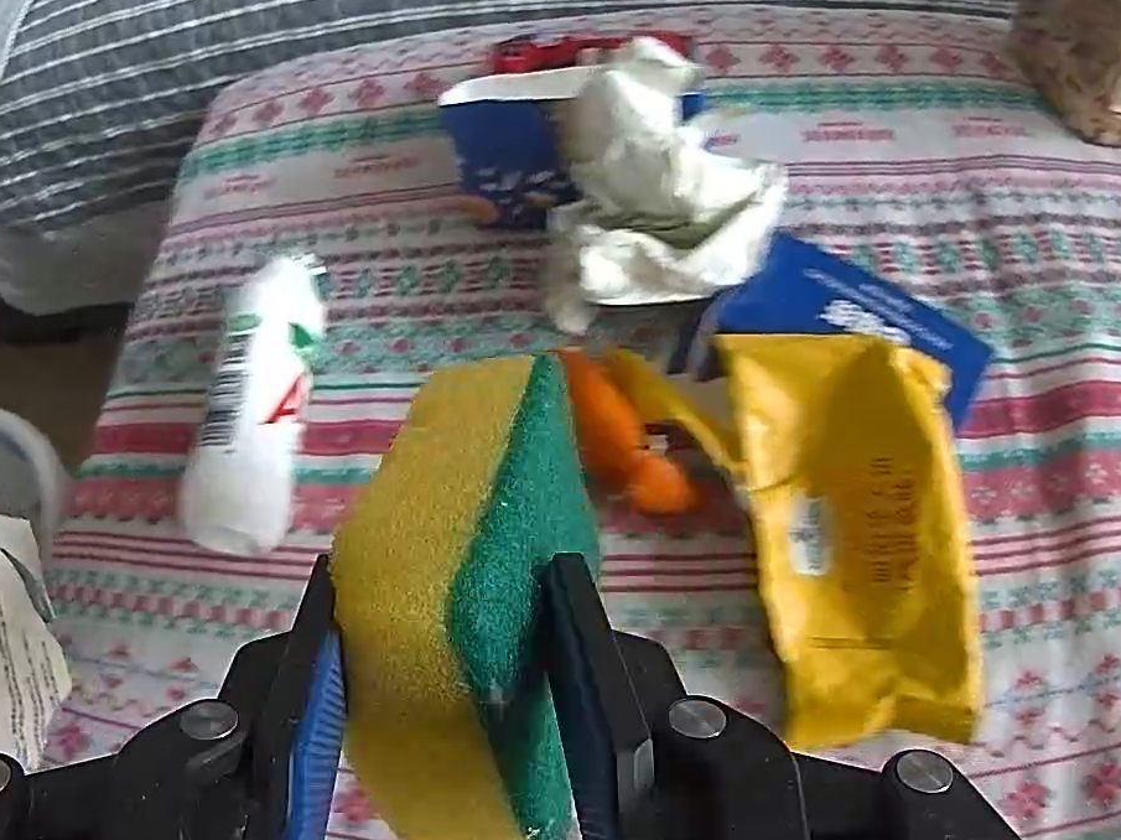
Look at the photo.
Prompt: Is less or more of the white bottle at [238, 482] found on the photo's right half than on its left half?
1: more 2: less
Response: 2: less

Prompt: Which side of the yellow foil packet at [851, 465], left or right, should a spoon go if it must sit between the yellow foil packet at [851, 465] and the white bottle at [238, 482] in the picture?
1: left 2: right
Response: 1: left

